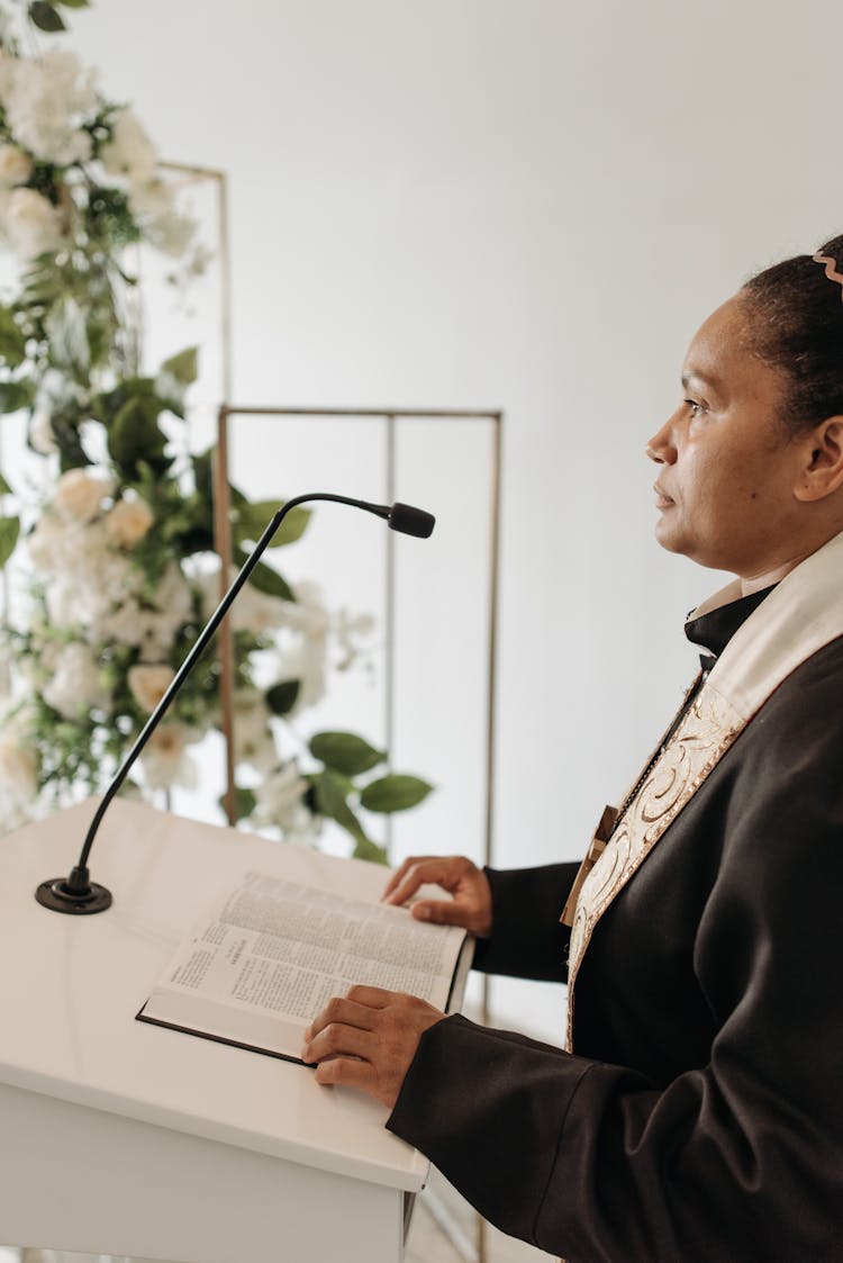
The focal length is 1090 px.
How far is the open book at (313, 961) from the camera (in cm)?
111.6
